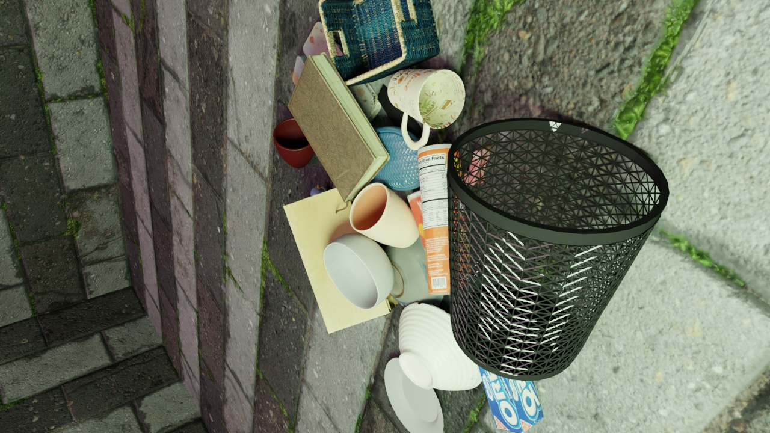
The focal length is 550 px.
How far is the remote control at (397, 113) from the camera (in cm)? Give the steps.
Edges: (378, 93), (419, 138)
Physical span parallel to the image plane ≈ 9.9 cm
Span in the image = √((419 - 378)² + (138 - 93)²) = 61 px
Depth = focal length × physical span / span in the image = 550 × 9.9 / 61 = 89.3 cm
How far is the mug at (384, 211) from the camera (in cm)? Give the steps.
Edges: (355, 196), (414, 242)
Physical span parallel to the image plane ≈ 12.4 cm
Span in the image = √((414 - 355)² + (242 - 196)²) = 75 px
Depth = focal length × physical span / span in the image = 550 × 12.4 / 75 = 90.9 cm
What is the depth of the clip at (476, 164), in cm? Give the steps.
Edges: (482, 148), (471, 186)
Physical span parallel to the image plane ≈ 5.5 cm
Span in the image = √((482 - 471)² + (186 - 148)²) = 40 px
Depth = focal length × physical span / span in the image = 550 × 5.5 / 40 = 75.6 cm
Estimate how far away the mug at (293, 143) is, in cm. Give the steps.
Edges: (279, 122), (304, 166)
Physical span parallel to the image plane ≈ 10.5 cm
Span in the image = √((304 - 279)² + (166 - 122)²) = 51 px
Depth = focal length × physical span / span in the image = 550 × 10.5 / 51 = 113.2 cm
